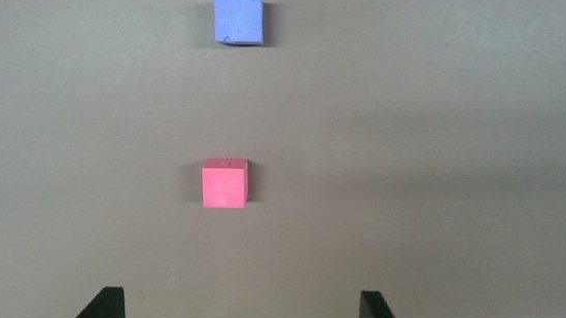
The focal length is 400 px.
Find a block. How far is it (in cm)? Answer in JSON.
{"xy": [238, 11], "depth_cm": 51.8}
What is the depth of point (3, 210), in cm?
65.0
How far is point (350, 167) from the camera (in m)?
0.619
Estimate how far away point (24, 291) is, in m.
0.684
